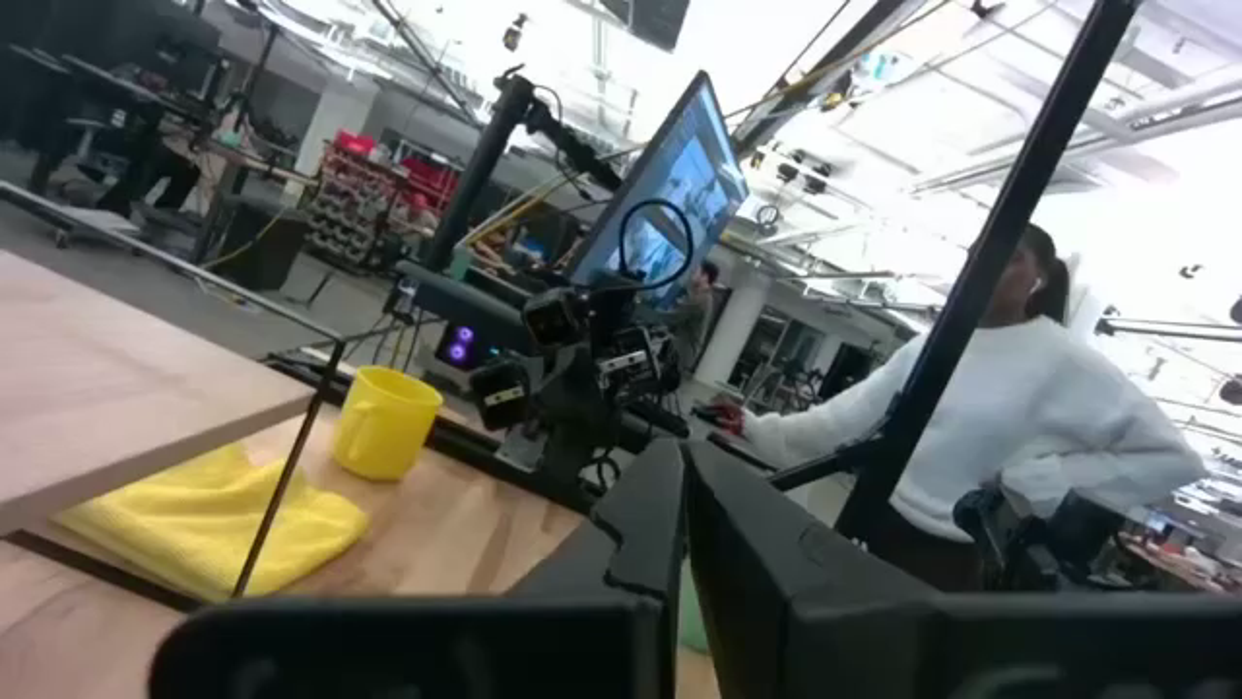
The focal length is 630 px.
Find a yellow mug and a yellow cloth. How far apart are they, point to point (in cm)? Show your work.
Yellow mug: at (394, 404), depth ≈ 58.6 cm
Yellow cloth: at (175, 523), depth ≈ 38.5 cm
Gap across the image ≈ 8.5 cm
Depth gap = 58.6 - 38.5 = 20.1 cm
Straight-line distance = √(gap across the image² + depth gap²) = √(8.5² + 20.1²) = 21.8 cm
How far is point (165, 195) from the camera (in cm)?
378.3
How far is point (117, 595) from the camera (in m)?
0.336
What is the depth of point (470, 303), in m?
1.139
